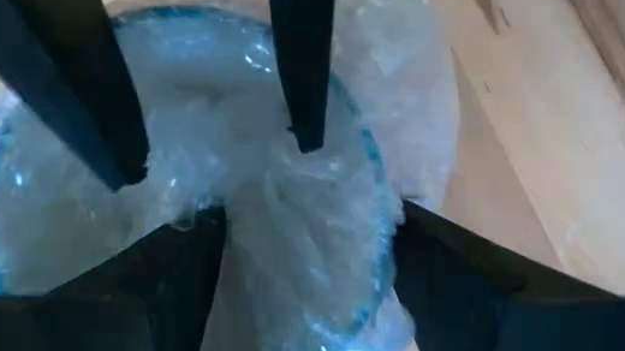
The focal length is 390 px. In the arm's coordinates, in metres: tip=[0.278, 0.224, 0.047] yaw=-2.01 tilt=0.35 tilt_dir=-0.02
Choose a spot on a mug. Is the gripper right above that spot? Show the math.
Mug: pixel (7, 254)
Where the gripper would land: (308, 213)
Offset right in the picture ≈ -0.068 m
Offset up in the picture ≈ -0.005 m
Picture right, in the arm's axes = (cos(yaw), sin(yaw)) = (cos(-2.01), sin(-2.01)) = (-0.425, -0.905)
Picture up, in the arm's axes = (-sin(yaw), cos(yaw)) = (0.905, -0.425)
Move = offset right × picture right + offset up × picture up = -0.068 × (-0.425, -0.905) + (-0.005) × (0.905, -0.425) = (0.024, 0.064) m
Target = tip + move = (0.278, 0.224) + (0.024, 0.064) = (0.302, 0.288) m
Length of the move = √(0.024² + 0.064²) = 0.068 m
Lined up (within 0.02 m)? 0.068 ≥ 0.02, so no
